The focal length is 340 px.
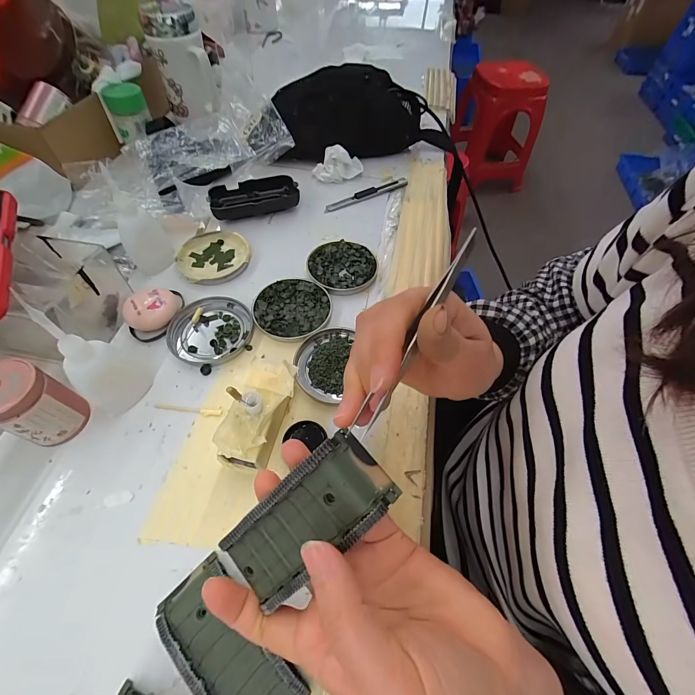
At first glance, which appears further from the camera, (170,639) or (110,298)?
(110,298)

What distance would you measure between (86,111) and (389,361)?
583 mm

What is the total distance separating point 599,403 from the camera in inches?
7.86

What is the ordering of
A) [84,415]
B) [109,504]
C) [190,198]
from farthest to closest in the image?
[190,198] → [84,415] → [109,504]

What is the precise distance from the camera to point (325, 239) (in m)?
0.42

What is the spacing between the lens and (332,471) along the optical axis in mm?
163

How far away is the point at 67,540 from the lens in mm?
237

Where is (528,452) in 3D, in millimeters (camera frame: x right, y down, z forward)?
(127, 74, 237)

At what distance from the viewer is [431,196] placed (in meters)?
0.47

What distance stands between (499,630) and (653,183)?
261.8 centimetres

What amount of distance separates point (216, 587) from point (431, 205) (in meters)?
0.46

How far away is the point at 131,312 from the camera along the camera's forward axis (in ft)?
1.05

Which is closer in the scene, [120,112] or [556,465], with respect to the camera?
[556,465]

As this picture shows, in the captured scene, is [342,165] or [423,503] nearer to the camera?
[423,503]

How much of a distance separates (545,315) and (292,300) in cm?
24.8

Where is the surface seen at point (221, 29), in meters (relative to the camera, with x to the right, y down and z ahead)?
(-0.310, -0.784, 0.833)

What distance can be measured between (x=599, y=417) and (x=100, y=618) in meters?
0.33

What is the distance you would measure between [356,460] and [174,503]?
16.9 cm

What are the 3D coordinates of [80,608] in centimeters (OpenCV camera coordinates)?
(-17.1, 16.7, 21.6)

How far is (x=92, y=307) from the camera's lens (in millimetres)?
312

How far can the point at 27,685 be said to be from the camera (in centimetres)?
19.6

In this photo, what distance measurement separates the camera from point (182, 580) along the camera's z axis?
0.737ft

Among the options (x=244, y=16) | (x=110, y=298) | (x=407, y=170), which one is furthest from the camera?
(x=244, y=16)
